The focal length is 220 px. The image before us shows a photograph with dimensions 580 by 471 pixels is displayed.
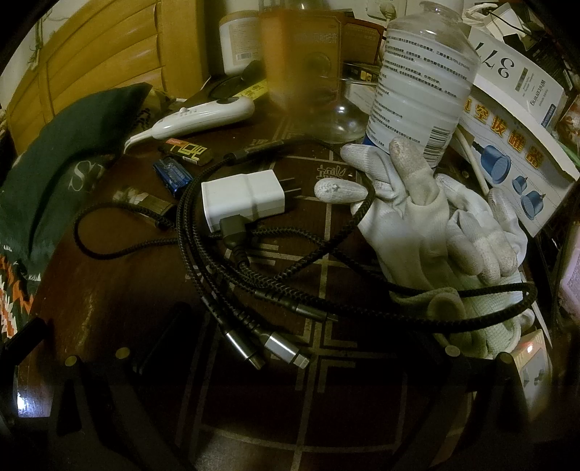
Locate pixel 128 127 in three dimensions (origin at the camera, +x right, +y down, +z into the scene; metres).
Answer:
(-0.224, -0.161, 0.222)

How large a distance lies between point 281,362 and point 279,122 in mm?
194

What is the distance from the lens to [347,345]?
87mm

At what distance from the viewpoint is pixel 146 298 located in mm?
103

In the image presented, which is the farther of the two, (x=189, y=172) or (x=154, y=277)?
(x=189, y=172)

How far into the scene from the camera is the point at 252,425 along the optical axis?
0.07 metres

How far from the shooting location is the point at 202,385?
0.08 metres

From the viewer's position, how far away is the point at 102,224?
0.14 metres

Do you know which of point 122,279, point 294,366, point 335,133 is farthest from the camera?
point 335,133

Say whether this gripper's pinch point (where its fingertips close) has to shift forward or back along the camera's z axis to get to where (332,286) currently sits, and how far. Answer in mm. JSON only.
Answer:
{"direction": "back", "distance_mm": 27}

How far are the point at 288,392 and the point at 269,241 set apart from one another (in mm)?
74

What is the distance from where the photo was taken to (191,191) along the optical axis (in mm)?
119

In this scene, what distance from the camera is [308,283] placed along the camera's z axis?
0.340 ft

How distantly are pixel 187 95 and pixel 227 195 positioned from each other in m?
0.40

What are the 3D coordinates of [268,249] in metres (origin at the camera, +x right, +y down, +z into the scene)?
(-0.010, 0.004, 0.114)

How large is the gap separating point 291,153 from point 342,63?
93mm

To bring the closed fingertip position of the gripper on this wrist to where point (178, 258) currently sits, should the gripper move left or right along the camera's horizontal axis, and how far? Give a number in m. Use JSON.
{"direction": "left", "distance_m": 0.064}

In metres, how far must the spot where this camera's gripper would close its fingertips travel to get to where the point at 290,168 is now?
0.09

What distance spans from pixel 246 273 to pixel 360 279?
0.05m

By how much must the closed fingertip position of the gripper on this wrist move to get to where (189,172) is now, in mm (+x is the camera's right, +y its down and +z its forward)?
(-80, -92, 31)

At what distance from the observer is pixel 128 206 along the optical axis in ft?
0.45

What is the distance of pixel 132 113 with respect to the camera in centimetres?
22.1

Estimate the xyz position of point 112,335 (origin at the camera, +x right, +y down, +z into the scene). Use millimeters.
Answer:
(-99, 53, 88)

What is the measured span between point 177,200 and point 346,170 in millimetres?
123

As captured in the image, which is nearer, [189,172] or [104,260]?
[104,260]

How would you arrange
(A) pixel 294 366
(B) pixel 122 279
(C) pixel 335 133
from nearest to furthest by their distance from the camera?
(A) pixel 294 366 → (B) pixel 122 279 → (C) pixel 335 133
